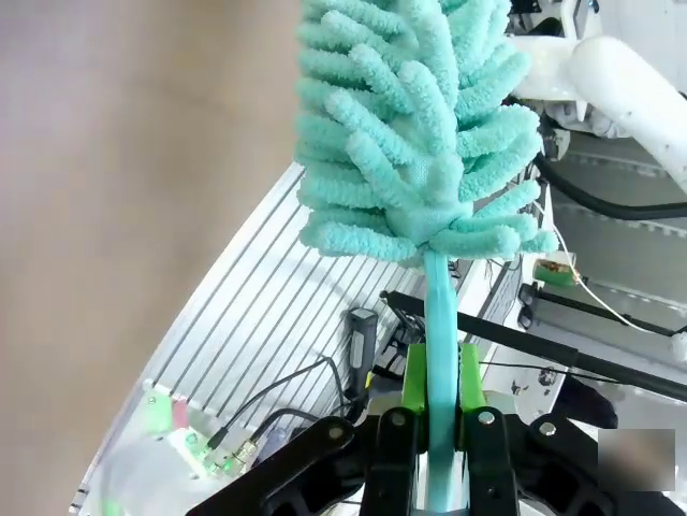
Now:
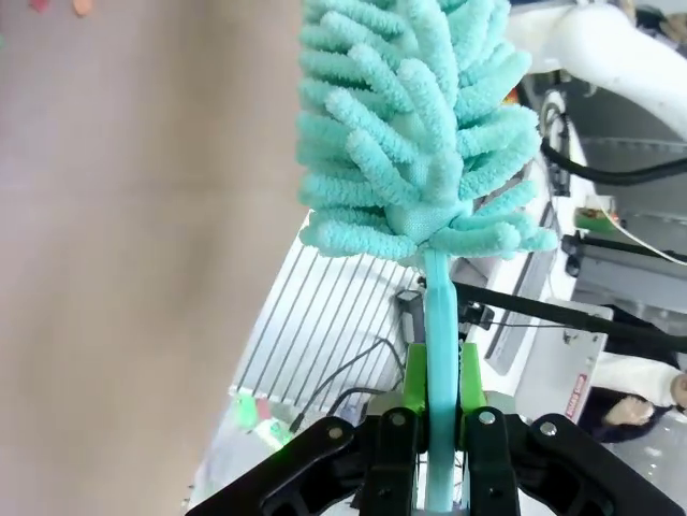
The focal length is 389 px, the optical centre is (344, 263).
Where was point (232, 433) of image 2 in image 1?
[139, 437]
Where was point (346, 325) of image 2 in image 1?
[289, 333]
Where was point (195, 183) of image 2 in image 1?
[160, 94]
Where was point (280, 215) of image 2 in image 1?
[251, 166]
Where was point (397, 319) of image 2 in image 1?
[346, 338]
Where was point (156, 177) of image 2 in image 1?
[115, 72]
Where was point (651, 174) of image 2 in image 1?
[652, 212]
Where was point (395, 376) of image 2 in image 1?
[333, 402]
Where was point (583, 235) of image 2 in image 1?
[539, 289]
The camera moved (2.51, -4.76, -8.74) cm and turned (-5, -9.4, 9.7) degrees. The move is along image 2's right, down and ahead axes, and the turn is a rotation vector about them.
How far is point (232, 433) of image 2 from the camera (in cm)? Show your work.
In image 1: (139, 437)
Lens distortion: too large to triangulate
Estimated depth ≈ 54.7 cm
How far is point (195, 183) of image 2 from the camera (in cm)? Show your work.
In image 1: (160, 94)
Lens distortion: too large to triangulate
Estimated depth ≈ 33.6 cm
